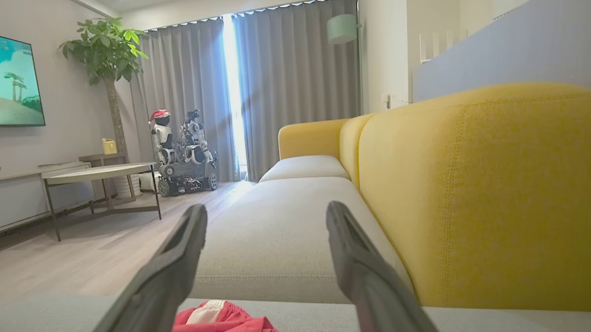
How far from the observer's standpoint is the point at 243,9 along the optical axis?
3740 millimetres

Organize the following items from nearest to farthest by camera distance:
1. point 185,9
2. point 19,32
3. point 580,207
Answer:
point 580,207 → point 19,32 → point 185,9

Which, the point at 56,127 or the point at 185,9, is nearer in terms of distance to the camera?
the point at 56,127

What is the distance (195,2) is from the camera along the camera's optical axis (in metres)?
3.776

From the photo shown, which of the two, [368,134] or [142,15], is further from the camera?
[142,15]

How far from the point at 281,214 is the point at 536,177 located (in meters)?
0.625

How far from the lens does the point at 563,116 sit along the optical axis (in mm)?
489

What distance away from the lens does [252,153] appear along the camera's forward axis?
391.2cm

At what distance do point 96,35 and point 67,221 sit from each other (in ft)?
6.486

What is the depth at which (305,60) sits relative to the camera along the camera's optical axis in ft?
12.307

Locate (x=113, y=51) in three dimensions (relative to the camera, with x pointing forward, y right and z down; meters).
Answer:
(3.112, -1.978, -1.253)

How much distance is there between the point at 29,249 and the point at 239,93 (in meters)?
2.793

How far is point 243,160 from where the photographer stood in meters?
3.948

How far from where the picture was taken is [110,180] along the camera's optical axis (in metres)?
2.990

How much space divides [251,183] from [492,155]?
343.4 cm

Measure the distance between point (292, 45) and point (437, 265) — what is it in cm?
360.1

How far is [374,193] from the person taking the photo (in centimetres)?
111.7

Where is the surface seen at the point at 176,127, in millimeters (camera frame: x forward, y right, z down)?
(3927, -1614, -523)

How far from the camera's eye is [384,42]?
94.23 inches

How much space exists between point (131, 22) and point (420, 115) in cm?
439.9

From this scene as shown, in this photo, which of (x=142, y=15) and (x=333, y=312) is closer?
(x=333, y=312)

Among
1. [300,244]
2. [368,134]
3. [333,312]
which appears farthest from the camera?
[368,134]

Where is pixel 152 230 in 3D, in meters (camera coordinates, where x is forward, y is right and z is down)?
(2.019, -1.027, 0.465)
